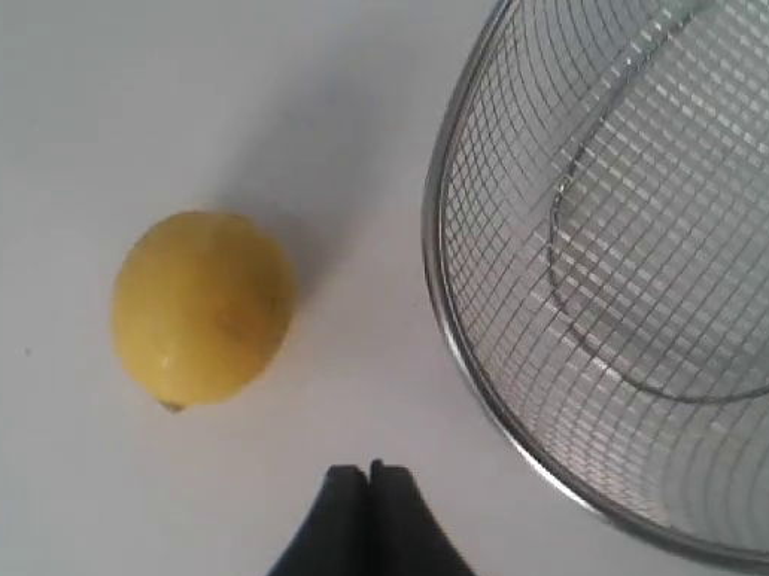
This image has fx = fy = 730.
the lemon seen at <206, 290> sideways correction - Left by 4.9 cm
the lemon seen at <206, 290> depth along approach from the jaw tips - 11.6 cm
